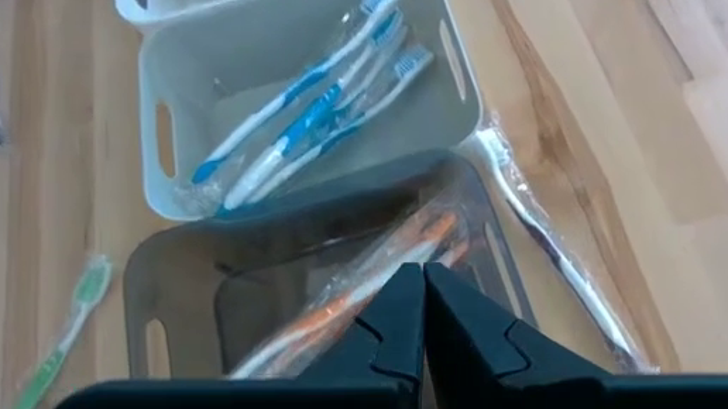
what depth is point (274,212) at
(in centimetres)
~26.4 centimetres
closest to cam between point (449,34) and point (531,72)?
Point (449,34)
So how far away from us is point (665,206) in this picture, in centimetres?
~28.8 centimetres
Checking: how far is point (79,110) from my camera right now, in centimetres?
~39.5 centimetres
